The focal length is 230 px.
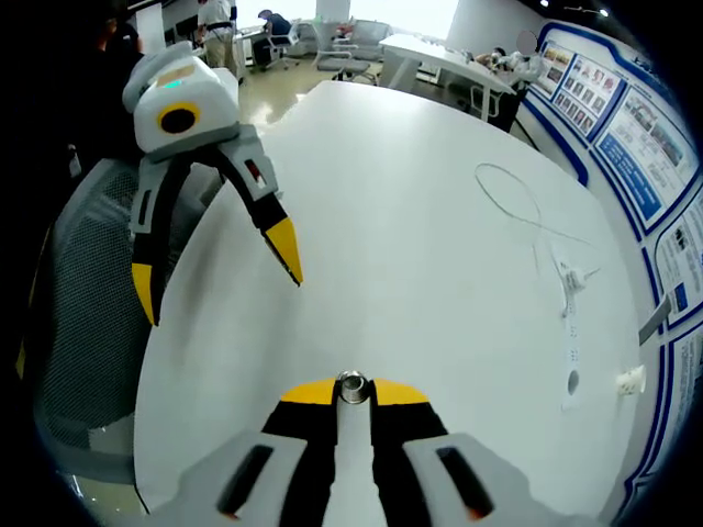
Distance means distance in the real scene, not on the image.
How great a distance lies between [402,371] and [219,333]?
19.0cm

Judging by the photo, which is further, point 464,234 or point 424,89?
point 424,89

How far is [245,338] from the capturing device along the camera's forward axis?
0.672ft

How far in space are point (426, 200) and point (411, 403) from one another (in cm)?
29.0

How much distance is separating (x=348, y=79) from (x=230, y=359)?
2742 millimetres

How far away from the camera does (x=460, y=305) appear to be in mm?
246

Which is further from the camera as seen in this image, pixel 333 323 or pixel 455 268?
pixel 455 268

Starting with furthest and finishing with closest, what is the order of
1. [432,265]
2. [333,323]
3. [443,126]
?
[443,126] → [432,265] → [333,323]

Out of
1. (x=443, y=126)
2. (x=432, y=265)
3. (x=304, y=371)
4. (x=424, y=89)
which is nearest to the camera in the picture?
(x=304, y=371)

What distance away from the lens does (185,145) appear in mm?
113

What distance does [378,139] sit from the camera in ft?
1.21

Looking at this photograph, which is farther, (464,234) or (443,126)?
(443,126)

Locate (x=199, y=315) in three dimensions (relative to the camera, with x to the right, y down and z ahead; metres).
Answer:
(-0.169, 0.048, 0.206)

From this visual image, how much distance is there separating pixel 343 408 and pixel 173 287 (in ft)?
0.77

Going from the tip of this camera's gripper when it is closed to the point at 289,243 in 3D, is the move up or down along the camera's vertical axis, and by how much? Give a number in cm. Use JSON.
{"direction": "up", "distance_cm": 8.1}

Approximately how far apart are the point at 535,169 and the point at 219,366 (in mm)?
769

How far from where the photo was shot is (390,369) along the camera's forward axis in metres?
0.21

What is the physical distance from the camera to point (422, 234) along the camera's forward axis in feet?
0.93

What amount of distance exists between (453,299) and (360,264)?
0.374ft

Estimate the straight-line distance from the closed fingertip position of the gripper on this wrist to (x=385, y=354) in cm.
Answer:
9.5

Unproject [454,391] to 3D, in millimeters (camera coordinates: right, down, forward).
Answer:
(104, 126, 204)

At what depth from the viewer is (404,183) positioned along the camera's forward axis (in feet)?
1.05

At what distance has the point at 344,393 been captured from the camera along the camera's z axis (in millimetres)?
109

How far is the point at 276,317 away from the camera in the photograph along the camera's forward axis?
218 mm

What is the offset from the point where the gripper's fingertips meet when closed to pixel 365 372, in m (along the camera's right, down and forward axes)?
(0.005, 0.035, 0.080)

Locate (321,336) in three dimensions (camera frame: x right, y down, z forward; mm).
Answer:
(-33, 63, 216)

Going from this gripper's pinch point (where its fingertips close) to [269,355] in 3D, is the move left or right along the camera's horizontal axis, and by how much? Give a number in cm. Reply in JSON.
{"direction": "left", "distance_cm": 8.6}
